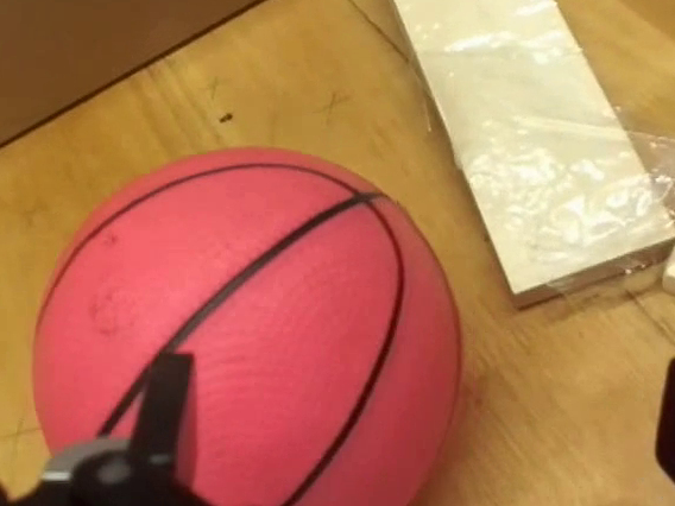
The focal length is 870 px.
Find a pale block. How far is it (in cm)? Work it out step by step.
Pixel: (562, 185)
Edges: (431, 94), (571, 36)
Apparent size = sqrt((571 - 431)**2 + (94 - 36)**2) = 152 px
Actual size ~ 5.2 cm
Distance from the camera = focal length * actual size / apparent size = 870 * 5.2 / 152 = 29.8 cm
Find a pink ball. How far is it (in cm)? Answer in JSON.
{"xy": [250, 263], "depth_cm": 19.1}
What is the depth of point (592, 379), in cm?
26.8
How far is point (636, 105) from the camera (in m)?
0.313
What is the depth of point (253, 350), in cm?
18.6
